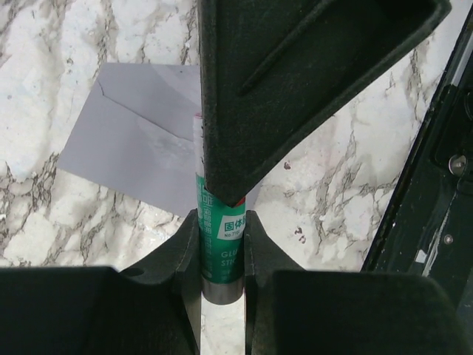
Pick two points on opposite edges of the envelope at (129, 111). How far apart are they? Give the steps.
Real size ~ 15.1 cm
Edges: (126, 194), (132, 63)
Size in the image = sqrt((132 - 126)**2 + (194 - 63)**2) = 131 px
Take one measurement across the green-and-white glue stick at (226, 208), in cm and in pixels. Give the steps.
Real size ~ 1.9 cm
Edges: (197, 210), (244, 207)
Size in the image = sqrt((244 - 197)**2 + (210 - 207)**2) = 47 px
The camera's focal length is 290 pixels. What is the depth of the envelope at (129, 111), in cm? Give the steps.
Distance from the camera = focal length * real size / size in the image = 290 * 15.1 / 131 = 33.4 cm
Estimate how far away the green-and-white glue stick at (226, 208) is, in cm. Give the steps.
Distance from the camera = focal length * real size / size in the image = 290 * 1.9 / 47 = 11.7 cm
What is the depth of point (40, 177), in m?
0.315
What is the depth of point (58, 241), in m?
0.314
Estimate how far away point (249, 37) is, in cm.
7.9
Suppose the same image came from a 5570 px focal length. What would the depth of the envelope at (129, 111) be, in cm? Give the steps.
Distance from the camera = focal length * real size / size in the image = 5570 * 15.1 / 131 = 642.0 cm
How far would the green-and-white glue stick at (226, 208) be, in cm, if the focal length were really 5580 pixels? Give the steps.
Distance from the camera = focal length * real size / size in the image = 5580 * 1.9 / 47 = 225.6 cm
